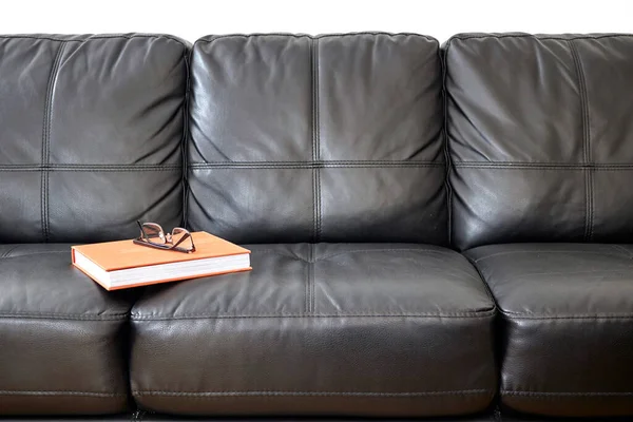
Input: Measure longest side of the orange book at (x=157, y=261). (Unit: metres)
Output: 0.311
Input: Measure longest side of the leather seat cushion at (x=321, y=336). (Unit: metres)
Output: 0.608
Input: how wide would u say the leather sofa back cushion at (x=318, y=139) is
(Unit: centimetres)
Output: 55.0
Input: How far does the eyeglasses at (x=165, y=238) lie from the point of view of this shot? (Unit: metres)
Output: 1.830
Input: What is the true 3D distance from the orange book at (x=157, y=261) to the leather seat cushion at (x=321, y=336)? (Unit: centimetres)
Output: 32.2
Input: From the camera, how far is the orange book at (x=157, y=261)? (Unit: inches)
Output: 67.1
